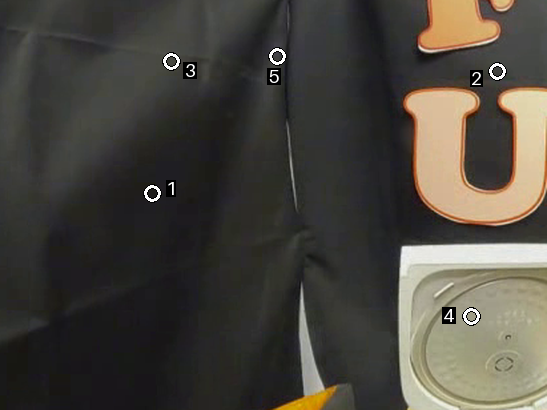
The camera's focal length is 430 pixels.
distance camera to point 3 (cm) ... 70
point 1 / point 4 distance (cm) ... 52
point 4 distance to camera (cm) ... 39
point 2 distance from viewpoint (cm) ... 74
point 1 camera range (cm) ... 68
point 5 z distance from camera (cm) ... 99
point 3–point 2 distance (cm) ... 63
